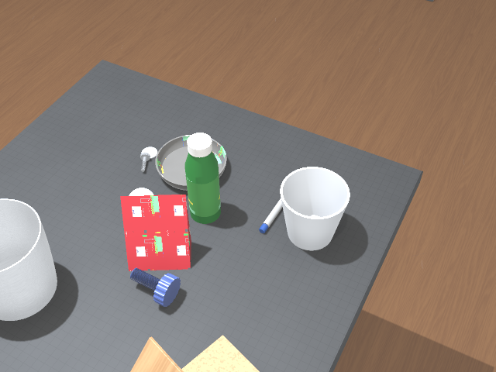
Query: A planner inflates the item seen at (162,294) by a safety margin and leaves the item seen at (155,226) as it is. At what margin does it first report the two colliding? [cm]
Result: 1.6
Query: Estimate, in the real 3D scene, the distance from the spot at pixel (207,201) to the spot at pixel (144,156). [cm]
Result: 15.8
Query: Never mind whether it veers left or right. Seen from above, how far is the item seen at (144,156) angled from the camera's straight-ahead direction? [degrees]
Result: 1
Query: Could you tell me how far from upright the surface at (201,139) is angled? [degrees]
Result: 90
